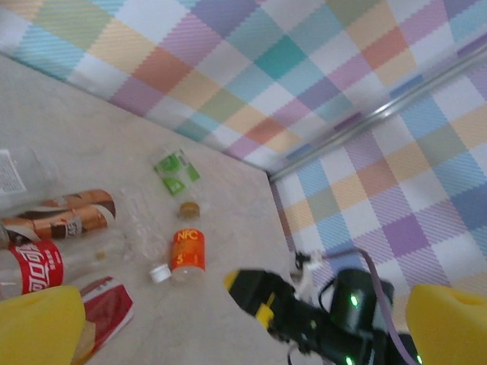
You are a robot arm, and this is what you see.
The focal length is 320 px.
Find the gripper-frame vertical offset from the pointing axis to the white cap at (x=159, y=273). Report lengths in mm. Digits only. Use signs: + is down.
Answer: 280
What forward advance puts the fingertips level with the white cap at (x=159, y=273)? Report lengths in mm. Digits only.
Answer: 320
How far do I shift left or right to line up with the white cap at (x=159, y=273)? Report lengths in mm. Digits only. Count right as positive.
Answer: -128
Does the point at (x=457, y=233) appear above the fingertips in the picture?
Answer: yes
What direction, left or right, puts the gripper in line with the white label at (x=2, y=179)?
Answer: left
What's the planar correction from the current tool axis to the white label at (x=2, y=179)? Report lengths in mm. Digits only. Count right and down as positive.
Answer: (-288, 95)
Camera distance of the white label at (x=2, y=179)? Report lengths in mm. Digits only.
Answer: 384
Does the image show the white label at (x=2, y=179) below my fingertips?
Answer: no
